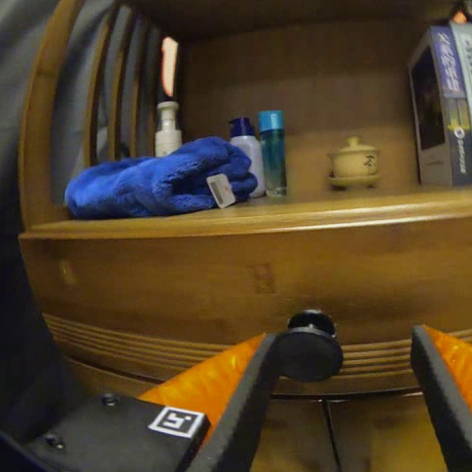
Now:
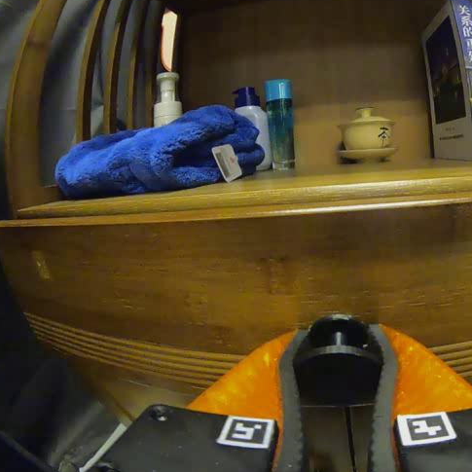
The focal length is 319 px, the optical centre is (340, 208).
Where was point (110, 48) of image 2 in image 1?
[114, 73]
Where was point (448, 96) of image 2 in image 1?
[430, 123]
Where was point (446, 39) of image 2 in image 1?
[427, 67]
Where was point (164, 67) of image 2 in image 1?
[166, 92]
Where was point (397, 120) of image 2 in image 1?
[383, 147]
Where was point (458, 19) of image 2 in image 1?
[438, 48]
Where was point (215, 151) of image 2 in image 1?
[210, 180]
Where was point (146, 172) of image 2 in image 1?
[148, 198]
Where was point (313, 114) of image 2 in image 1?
[305, 141]
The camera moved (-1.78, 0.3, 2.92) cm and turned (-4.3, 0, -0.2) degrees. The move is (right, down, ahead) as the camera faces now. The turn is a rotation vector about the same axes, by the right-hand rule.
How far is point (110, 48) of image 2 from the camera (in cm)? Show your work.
Same point in image 1: (114, 73)
Lens distortion: too large to triangulate
Depth ≈ 28.8 cm
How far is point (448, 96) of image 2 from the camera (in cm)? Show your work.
Same point in image 1: (430, 123)
Lens distortion: too large to triangulate
Depth ≈ 41.3 cm
